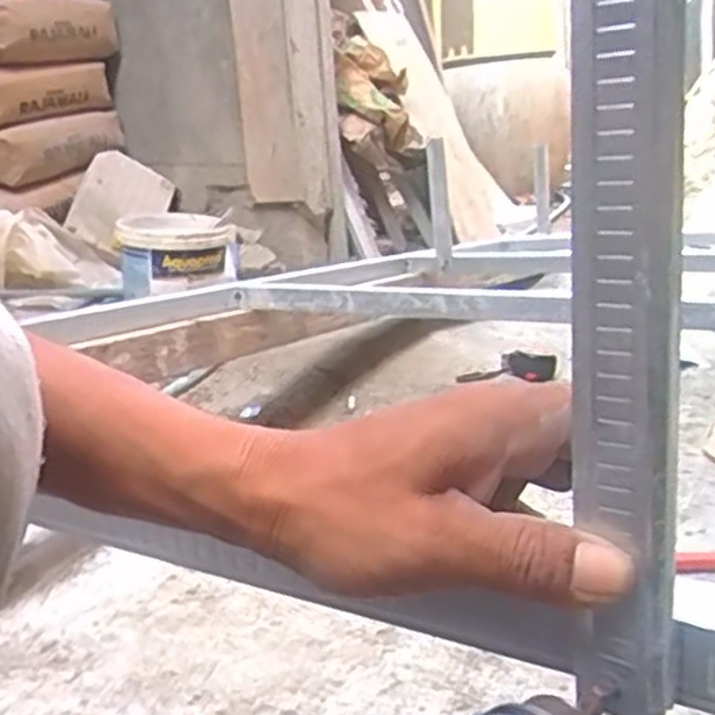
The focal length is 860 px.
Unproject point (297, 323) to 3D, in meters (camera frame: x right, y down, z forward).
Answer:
(-0.086, -0.049, 1.236)

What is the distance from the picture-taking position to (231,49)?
2.02 m

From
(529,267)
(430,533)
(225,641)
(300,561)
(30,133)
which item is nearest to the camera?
(430,533)

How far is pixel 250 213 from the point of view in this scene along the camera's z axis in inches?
81.17

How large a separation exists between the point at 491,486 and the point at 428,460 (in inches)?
1.05

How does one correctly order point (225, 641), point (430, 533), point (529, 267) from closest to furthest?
1. point (430, 533)
2. point (225, 641)
3. point (529, 267)

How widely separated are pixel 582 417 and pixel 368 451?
6.5 centimetres

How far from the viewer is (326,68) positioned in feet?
6.82

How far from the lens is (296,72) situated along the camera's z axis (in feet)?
6.50

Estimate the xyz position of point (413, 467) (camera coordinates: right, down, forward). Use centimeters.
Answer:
(1.6, 3.2, 25.1)

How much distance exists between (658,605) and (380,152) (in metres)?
2.07

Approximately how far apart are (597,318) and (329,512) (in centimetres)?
9.7

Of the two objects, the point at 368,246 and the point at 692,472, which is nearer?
the point at 692,472

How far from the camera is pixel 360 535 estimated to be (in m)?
0.25

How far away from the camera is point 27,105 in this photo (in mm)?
1964

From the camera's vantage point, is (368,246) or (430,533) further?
(368,246)

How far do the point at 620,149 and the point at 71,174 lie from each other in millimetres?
1979

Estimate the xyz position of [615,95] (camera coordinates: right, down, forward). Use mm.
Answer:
(70, -71, 230)

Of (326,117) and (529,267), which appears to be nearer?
(529,267)

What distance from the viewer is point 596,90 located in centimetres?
23.0

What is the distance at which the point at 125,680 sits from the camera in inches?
27.96

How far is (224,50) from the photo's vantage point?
6.653ft
